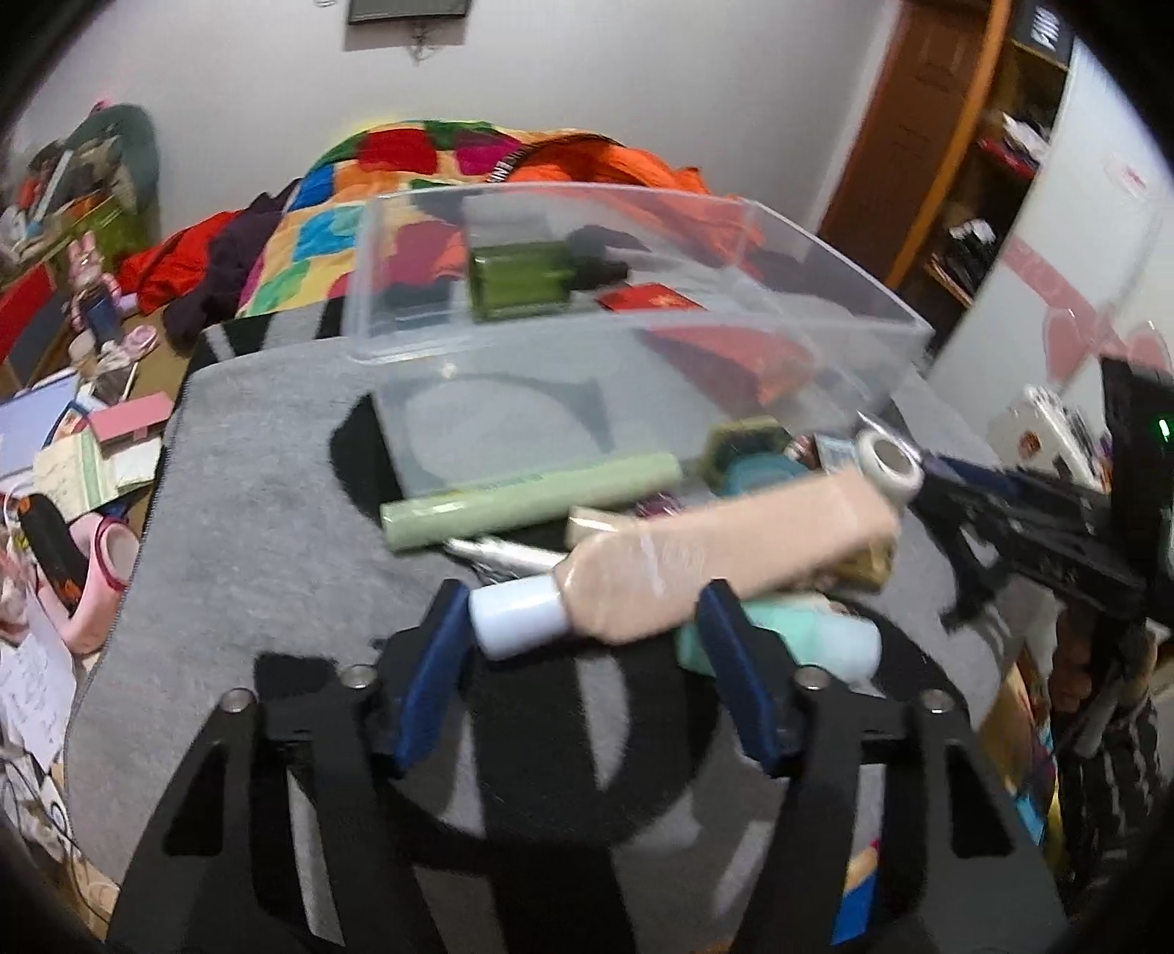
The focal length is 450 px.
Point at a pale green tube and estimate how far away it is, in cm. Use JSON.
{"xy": [529, 500], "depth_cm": 15.0}
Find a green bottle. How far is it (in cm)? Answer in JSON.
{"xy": [522, 279], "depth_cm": 21.9}
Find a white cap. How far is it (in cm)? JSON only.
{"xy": [521, 616], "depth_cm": 11.3}
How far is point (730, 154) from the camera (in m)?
1.63
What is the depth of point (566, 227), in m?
0.24
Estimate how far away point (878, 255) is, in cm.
167.0
